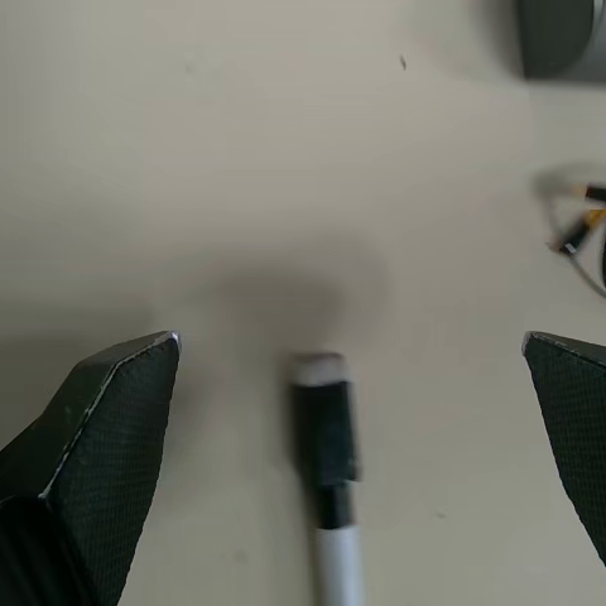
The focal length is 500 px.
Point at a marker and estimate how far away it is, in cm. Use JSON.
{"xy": [322, 398], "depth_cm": 12.1}
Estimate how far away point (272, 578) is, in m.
0.116
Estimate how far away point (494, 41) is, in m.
0.159
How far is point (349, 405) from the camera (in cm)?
12.3
